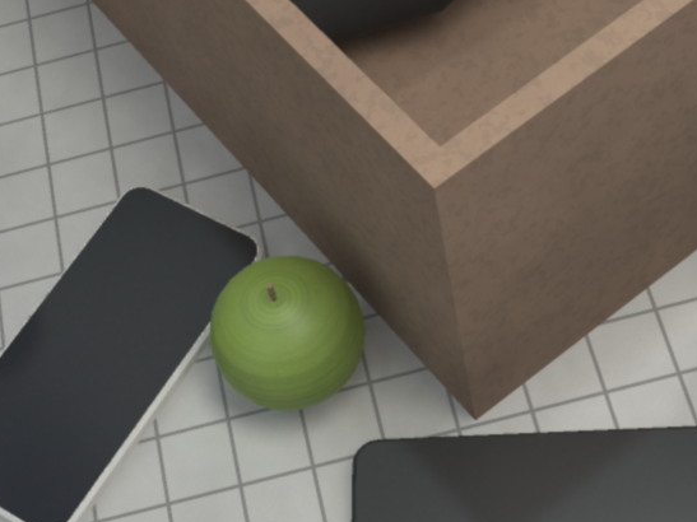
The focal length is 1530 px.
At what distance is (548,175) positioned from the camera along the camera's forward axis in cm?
49.9

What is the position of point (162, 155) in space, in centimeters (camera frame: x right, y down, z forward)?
(-8.4, -4.7, 69.0)

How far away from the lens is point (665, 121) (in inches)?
20.74

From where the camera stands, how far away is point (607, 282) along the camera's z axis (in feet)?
1.940

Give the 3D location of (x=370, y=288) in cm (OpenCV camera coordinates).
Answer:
(0.9, 1.1, 61.6)

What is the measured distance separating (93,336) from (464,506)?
17.3 cm

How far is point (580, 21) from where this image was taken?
0.690 m

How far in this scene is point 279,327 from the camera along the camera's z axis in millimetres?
574

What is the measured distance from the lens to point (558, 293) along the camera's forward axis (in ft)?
1.869

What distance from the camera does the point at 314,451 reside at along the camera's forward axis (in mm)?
607

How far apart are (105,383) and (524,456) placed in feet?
0.569

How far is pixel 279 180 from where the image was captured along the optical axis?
0.634 m

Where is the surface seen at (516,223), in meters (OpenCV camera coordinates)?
(0.056, -0.012, 0.508)

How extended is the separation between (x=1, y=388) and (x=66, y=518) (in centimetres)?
6.7

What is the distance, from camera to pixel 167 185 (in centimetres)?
68.2
